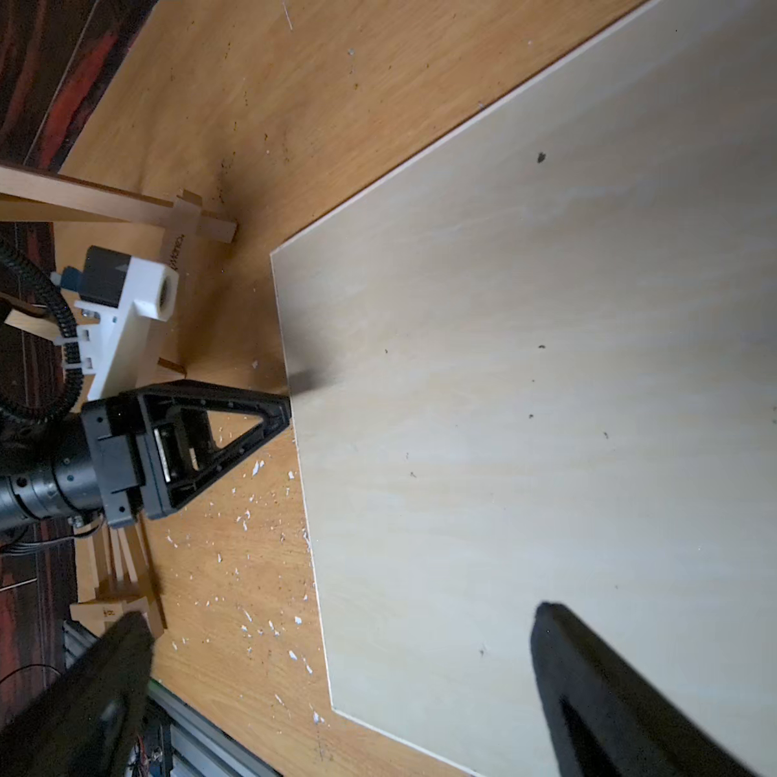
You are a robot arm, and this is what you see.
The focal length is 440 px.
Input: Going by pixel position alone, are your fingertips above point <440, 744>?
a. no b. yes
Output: b
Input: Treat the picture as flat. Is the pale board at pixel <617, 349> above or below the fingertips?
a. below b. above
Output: b
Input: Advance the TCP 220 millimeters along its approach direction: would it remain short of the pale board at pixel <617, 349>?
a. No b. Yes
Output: a
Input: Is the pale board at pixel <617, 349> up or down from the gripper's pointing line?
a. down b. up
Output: b
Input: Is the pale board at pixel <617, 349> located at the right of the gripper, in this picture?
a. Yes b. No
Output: a
